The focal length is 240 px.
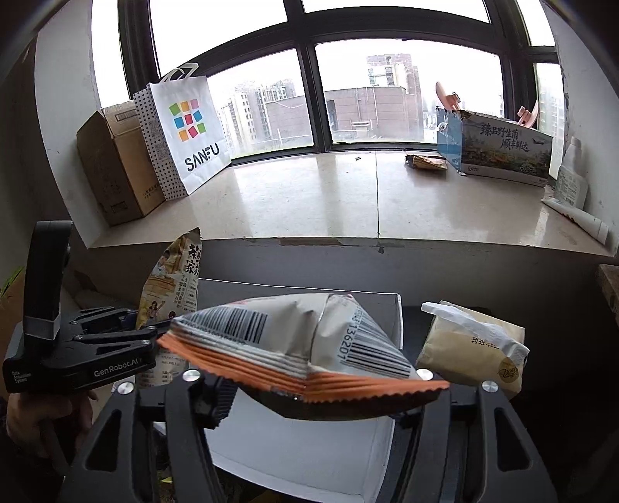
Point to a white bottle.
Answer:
(573, 182)

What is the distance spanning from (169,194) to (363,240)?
65.9cm

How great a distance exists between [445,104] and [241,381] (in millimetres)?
768

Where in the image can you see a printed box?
[499, 151]

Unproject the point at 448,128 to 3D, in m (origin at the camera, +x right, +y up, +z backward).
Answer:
(0.384, 0.373, -0.470)

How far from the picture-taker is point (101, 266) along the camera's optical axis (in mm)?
604

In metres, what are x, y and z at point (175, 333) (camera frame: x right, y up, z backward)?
(-0.048, -0.024, -0.076)

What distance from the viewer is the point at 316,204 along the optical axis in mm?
416

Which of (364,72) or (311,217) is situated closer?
(311,217)

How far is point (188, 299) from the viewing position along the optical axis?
0.20 meters

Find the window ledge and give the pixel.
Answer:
(310, 194)

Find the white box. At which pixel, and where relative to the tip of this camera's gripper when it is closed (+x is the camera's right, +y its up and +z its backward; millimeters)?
(294, 453), offset (-13, -181, -88)

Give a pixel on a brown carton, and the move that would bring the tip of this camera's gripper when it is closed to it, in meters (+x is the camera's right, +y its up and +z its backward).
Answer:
[112,170], offset (-0.592, 0.334, -0.377)

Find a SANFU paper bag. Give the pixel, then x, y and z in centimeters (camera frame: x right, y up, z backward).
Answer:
(190,132), at (-38.2, 45.1, -63.1)

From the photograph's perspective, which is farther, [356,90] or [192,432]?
[356,90]

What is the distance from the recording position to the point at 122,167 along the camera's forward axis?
0.50m

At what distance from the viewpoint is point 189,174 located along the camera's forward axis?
2.147 ft

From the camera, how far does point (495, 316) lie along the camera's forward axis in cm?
31.9

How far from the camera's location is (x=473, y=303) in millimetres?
320

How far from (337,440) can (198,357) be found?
0.788 feet

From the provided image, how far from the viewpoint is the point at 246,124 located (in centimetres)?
78.6

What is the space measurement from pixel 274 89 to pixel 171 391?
0.91 meters

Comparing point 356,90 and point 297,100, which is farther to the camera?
point 297,100
